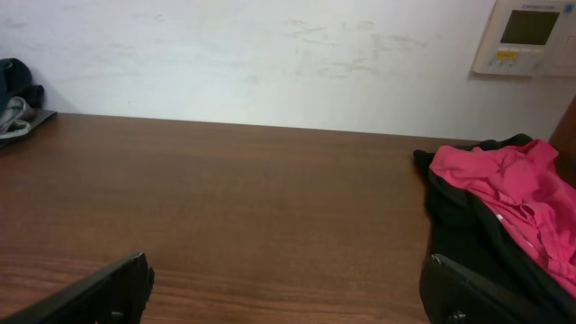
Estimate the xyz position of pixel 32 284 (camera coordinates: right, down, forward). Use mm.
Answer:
(-238, 117, 273)

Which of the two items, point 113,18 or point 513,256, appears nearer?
point 513,256

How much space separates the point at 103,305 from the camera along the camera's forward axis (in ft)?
0.235

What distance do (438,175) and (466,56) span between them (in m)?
0.264

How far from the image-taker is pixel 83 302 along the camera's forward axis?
6.4 centimetres

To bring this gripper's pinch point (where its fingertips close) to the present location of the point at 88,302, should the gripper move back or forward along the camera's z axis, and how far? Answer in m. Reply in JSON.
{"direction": "back", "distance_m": 0.029}

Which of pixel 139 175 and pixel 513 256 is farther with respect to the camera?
pixel 139 175

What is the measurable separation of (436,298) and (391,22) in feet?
1.763

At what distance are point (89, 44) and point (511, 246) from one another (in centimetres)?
74.4

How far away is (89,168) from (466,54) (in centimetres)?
67.9

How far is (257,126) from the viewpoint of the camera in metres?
0.621

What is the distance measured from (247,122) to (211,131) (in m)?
0.080

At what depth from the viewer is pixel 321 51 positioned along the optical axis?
547mm

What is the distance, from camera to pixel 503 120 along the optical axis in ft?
1.969

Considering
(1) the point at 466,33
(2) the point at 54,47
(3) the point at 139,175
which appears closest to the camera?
(3) the point at 139,175

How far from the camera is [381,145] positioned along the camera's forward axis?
57.3cm

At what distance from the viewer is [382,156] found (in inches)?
20.92

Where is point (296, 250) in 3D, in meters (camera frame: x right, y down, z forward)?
(0.012, 0.100, 0.325)

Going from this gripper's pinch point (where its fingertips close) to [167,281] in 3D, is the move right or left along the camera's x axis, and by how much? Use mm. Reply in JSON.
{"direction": "left", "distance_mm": 115}

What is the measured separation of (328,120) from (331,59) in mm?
123

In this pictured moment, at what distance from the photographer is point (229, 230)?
1.139ft

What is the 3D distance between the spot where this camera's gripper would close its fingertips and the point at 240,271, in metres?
0.222

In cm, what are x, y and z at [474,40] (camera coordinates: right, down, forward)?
(34.4, -22.0, 52.5)

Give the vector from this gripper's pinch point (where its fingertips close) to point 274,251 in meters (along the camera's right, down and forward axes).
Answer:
(-0.012, 0.065, 0.228)

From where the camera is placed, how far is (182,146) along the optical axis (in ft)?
1.727

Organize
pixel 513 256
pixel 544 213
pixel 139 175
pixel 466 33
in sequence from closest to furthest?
pixel 513 256, pixel 544 213, pixel 139 175, pixel 466 33
